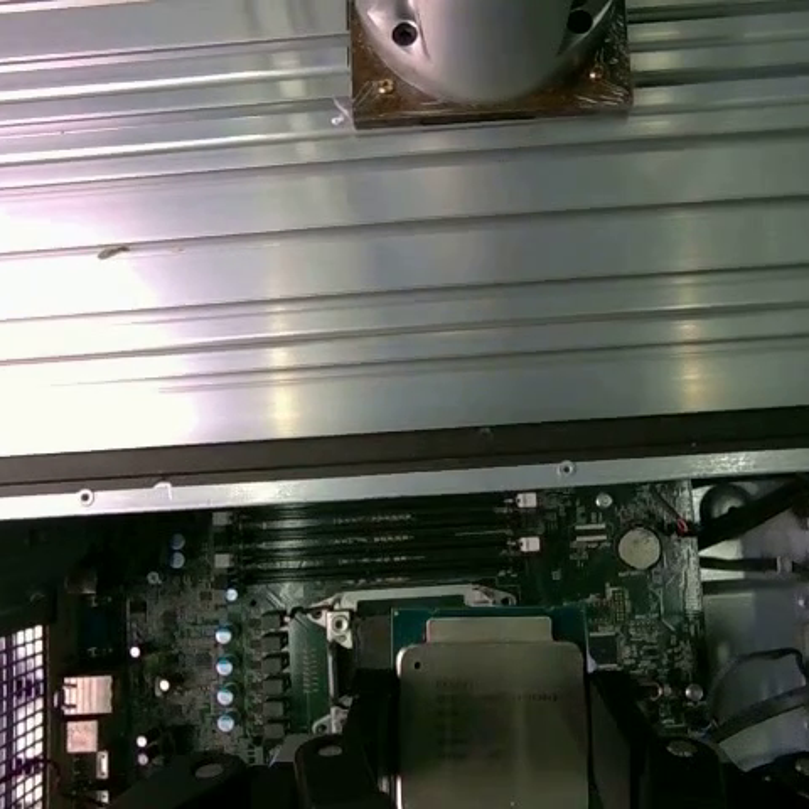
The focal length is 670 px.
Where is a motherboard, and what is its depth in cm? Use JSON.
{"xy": [260, 610], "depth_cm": 33.2}
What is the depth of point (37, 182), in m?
0.394
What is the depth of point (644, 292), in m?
0.372
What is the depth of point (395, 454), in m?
0.189
